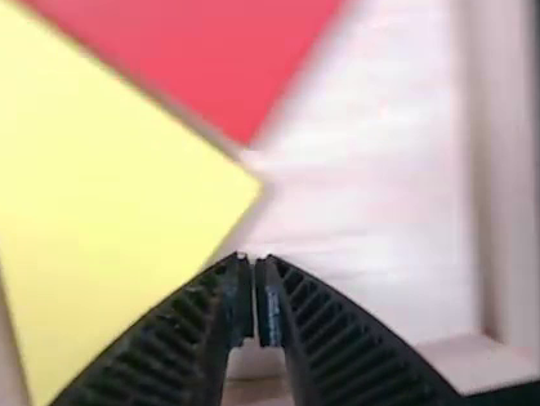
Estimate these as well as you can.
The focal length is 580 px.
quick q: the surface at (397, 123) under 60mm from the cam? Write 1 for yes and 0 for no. 0
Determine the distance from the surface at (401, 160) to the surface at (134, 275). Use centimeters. 6.2cm
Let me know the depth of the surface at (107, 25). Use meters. 0.110m
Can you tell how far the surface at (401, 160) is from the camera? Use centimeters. 12.7cm
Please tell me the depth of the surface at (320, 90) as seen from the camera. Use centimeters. 12.0cm
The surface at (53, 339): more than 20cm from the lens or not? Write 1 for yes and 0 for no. 0
